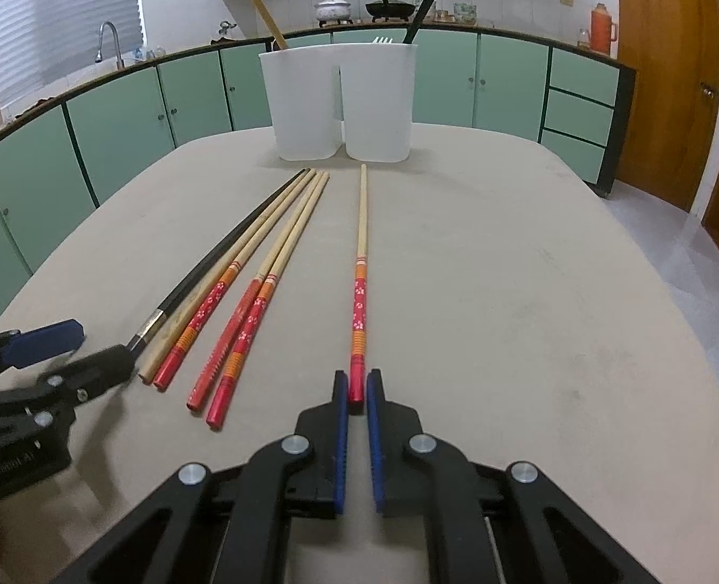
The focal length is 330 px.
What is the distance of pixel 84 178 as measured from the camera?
3.167ft

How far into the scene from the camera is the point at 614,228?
0.734ft

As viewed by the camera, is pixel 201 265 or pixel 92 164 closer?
pixel 201 265

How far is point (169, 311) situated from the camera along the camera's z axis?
166 millimetres

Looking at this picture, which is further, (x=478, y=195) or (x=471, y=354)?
(x=478, y=195)

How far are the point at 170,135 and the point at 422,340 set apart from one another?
1.675 meters

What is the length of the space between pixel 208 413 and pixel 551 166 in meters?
0.402

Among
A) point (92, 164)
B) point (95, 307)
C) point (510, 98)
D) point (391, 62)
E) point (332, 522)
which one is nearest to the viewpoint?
point (332, 522)

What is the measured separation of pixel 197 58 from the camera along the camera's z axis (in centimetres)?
122.8

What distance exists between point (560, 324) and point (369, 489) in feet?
0.414

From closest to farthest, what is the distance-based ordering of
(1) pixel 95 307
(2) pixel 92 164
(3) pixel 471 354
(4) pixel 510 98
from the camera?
(3) pixel 471 354 → (1) pixel 95 307 → (2) pixel 92 164 → (4) pixel 510 98

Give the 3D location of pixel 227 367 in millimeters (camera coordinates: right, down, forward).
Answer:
(-59, 33, 136)

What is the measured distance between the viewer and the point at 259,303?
0.165 meters

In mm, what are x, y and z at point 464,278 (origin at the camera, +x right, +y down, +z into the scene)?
(60, -8, 180)

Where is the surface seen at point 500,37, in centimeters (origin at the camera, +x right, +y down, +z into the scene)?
(68.8, -124.4, 113.0)

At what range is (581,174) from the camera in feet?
4.547

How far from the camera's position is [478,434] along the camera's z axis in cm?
11.3

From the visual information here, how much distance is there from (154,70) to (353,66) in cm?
147.2

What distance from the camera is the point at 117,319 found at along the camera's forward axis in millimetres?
166

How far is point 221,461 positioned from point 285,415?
3.3 centimetres

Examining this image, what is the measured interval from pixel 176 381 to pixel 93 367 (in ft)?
0.139

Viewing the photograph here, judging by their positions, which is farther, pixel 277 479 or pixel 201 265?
pixel 201 265

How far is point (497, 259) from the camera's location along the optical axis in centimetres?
19.2
